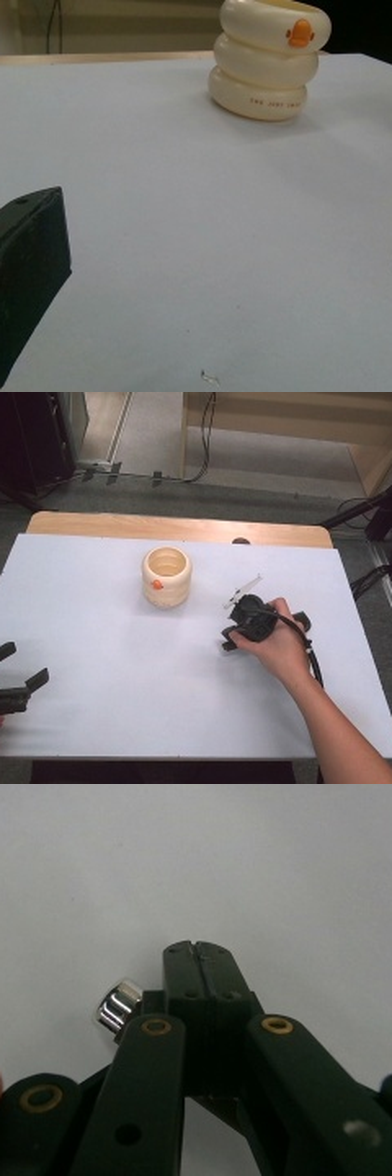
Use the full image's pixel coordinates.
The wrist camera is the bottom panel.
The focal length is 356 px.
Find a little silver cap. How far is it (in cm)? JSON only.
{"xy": [115, 1006], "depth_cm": 12.5}
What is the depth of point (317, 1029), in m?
0.124
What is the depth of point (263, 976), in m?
0.127
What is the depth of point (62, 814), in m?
0.135
